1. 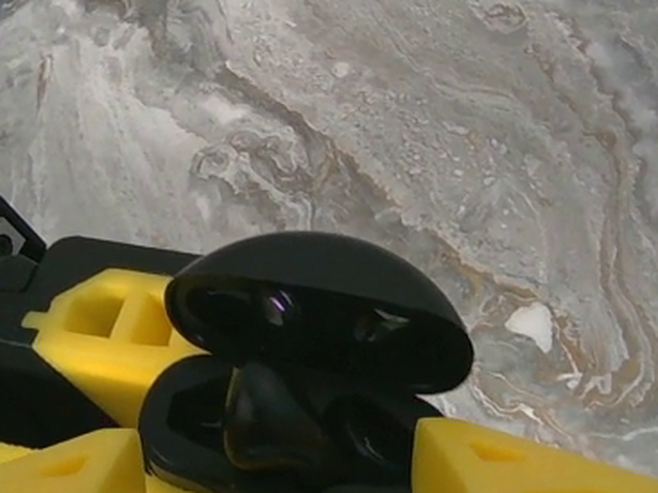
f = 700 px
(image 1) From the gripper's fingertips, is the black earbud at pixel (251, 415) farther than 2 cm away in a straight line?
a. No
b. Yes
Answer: a
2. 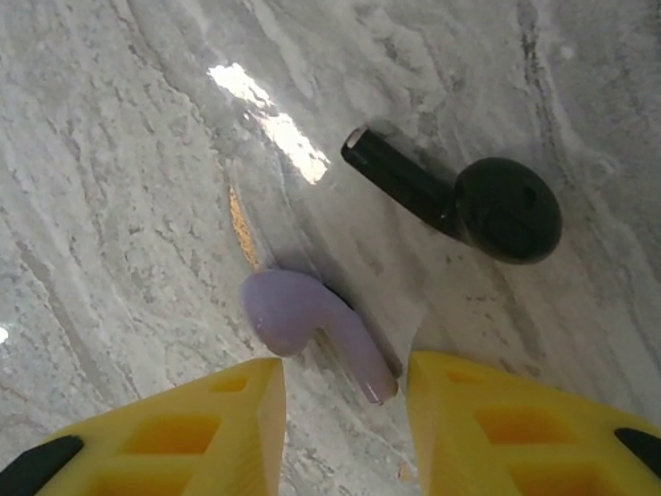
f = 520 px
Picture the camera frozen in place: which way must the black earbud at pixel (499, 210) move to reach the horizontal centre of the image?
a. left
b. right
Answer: a
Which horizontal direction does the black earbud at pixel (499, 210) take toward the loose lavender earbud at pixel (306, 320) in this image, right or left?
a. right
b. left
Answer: b
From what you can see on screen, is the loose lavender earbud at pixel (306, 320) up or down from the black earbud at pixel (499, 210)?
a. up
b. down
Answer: b
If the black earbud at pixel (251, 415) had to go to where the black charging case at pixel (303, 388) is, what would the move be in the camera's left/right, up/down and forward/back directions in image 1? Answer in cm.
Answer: 0.8 cm to the right, then 0.2 cm up, then 0.7 cm forward
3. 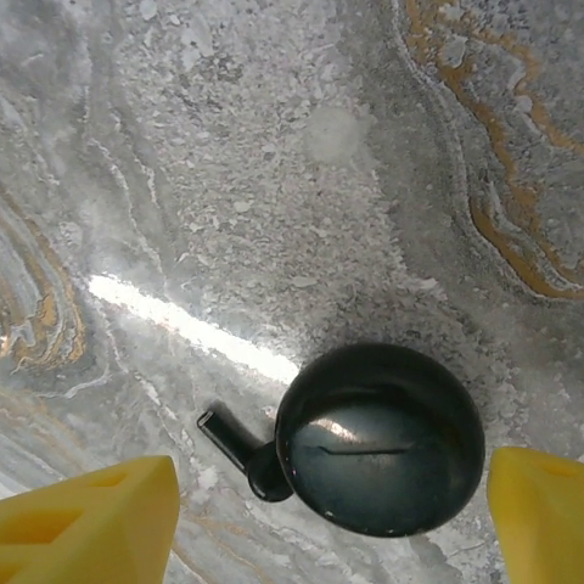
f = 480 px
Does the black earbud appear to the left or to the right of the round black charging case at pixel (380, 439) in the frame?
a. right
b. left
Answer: b
